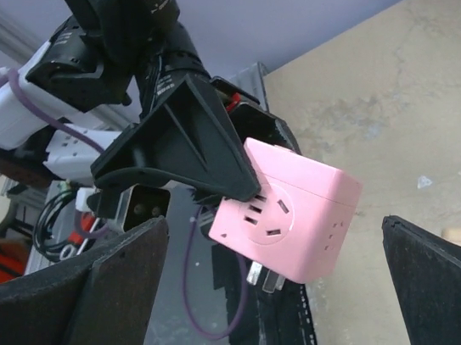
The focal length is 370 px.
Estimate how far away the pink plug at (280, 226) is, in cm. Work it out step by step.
Real size ≈ 5.7 cm
Edge pixels: (265, 266), (307, 158)
Apparent size = √((307 - 265)² + (266 - 158)²) = 116 px
Distance = focal length × real size / apparent size = 370 × 5.7 / 116 = 18.2 cm
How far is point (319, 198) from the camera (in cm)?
17.7
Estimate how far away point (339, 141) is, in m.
0.544
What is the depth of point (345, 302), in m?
0.422
